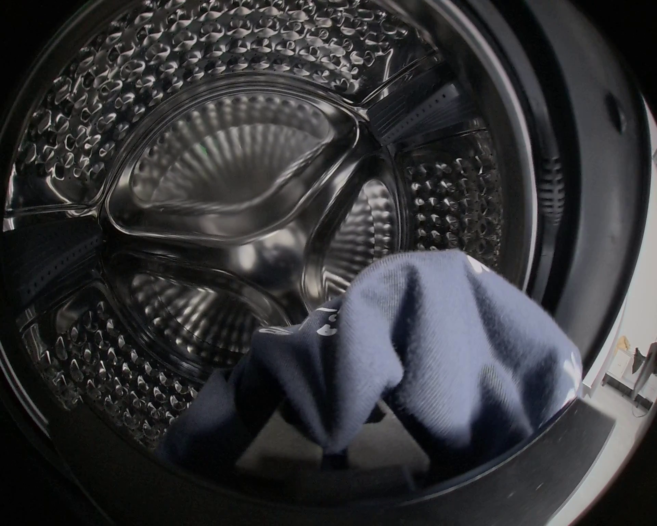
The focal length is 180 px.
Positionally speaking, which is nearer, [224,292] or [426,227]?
[224,292]

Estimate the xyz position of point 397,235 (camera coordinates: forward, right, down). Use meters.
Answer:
(0.328, 0.131, -0.051)

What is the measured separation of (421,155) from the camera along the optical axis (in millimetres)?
234

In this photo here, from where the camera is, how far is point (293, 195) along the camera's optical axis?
0.699 feet

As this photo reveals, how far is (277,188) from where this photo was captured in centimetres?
20.5

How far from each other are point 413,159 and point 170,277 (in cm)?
40.5

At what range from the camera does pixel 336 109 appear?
22.4 centimetres

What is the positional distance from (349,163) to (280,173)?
0.108 metres

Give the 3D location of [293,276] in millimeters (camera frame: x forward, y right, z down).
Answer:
(235, -48, 20)

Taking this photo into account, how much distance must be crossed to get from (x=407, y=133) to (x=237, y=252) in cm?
28.5

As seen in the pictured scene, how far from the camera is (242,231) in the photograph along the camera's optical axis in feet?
0.655

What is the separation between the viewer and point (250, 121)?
0.640ft

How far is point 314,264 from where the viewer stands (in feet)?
0.797

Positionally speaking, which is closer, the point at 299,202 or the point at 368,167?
the point at 299,202

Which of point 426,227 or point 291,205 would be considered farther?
point 426,227

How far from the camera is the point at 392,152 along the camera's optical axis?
0.270 m

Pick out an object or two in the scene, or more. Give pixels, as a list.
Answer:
- dimpled steel drum (226, 157)
